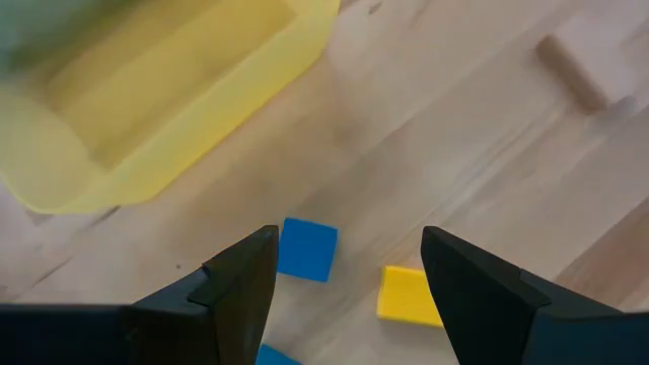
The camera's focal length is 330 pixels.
What forward advance puts the fingertips level with the blue cube in cm? Format: JSON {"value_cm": 6.3}
what's the side-to-side gap from the fingers to the blue cube
[cm] Format: JSON Count right as positive. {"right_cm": -2.1}
